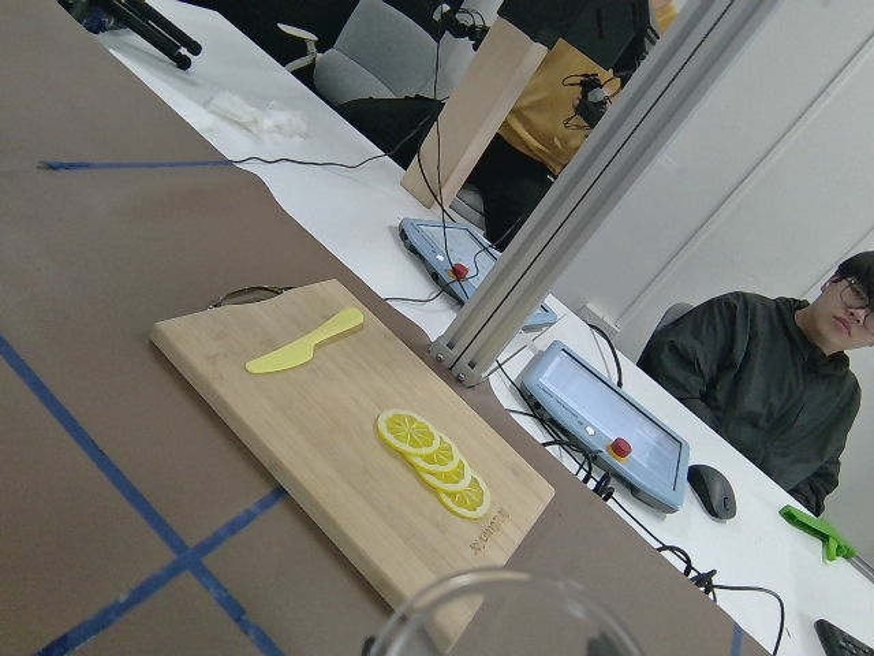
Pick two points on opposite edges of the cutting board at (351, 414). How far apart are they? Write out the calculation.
Real size ≈ 31.3 cm
Opposite edges: (251, 304), (488, 565)
Apparent size = √((488 − 251)² + (565 − 304)²) = 353 px
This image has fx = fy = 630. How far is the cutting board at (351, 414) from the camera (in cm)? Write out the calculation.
Depth = focal length × real size / apparent size = 630 × 31.3 / 353 = 55.9 cm
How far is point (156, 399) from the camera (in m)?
0.475
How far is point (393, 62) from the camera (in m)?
2.411
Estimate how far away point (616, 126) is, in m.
0.572
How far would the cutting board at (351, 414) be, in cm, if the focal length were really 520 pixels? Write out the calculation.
Depth = focal length × real size / apparent size = 520 × 31.3 / 353 = 46.1 cm
